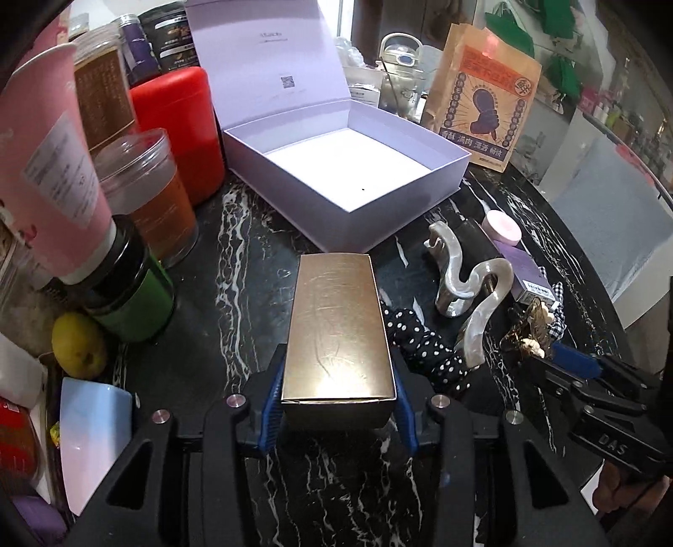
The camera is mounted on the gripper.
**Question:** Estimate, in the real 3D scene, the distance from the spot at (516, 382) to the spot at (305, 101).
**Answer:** Going straight from the spot at (516, 382) to the spot at (305, 101) covers 41.6 cm.

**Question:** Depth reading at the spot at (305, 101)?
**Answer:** The photo places the spot at (305, 101) at a depth of 30.0 cm.

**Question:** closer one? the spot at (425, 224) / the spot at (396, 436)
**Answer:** For the spot at (425, 224) versus the spot at (396, 436), closer to the camera is the spot at (396, 436).

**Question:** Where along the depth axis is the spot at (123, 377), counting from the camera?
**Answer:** In camera coordinates, the spot at (123, 377) has a depth of 14.4 cm.

